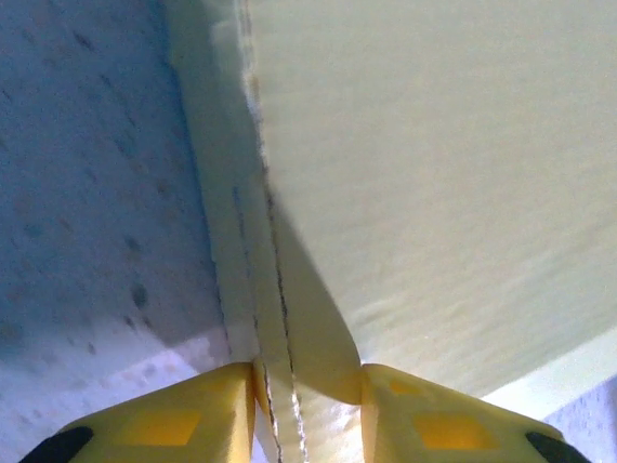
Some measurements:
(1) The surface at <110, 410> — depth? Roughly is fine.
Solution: about 0.07 meters
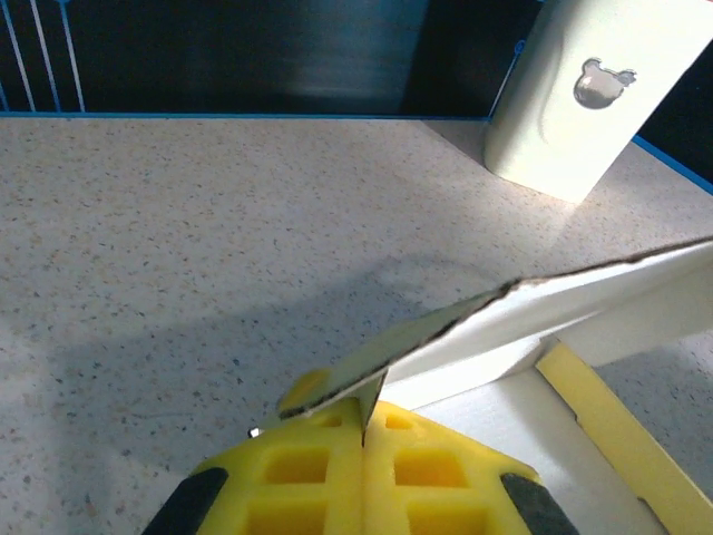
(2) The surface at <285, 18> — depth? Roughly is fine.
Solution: about 0.41 meters
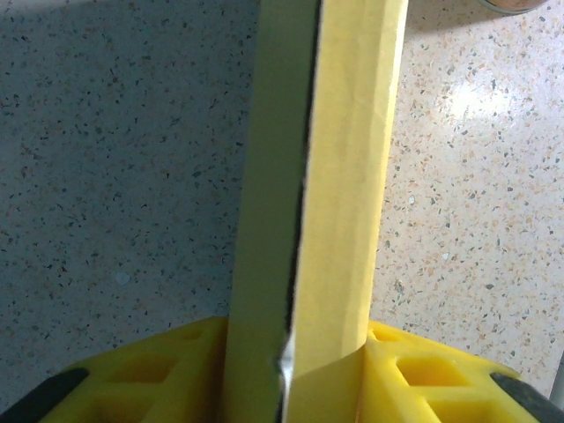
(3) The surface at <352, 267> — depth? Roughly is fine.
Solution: about 0.07 meters
